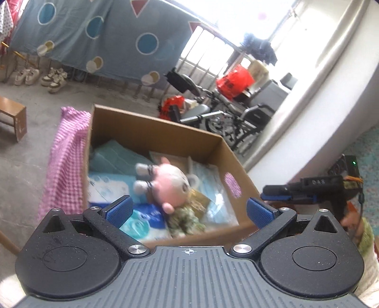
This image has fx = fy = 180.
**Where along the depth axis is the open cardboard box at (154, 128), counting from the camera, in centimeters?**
39.4 cm.

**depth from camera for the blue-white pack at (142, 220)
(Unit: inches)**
10.3 in.

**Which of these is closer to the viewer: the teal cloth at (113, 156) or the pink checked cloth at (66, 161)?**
The pink checked cloth.

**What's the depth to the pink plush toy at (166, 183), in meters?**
0.321 m.

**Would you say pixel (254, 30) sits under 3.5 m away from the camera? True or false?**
True.

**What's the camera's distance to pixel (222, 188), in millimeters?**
480 mm.

